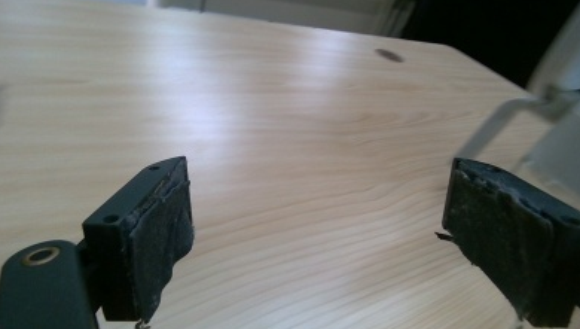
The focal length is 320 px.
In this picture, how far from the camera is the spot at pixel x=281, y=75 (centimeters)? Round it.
35 centimeters.
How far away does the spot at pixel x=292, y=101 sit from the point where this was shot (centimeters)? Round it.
31 centimeters.
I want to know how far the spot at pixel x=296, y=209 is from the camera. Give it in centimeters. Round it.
21 centimeters.
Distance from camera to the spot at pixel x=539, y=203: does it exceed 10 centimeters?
No.
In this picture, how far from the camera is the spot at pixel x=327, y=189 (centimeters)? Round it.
23 centimeters.
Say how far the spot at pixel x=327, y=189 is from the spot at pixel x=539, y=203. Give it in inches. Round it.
6 inches.
